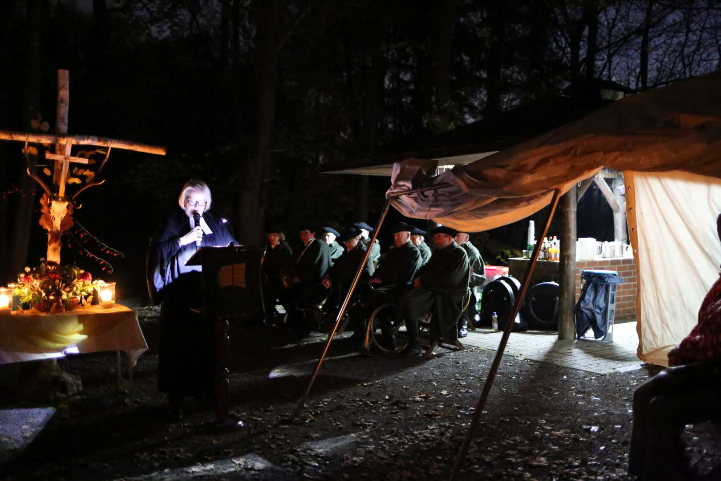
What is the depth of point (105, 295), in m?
6.395
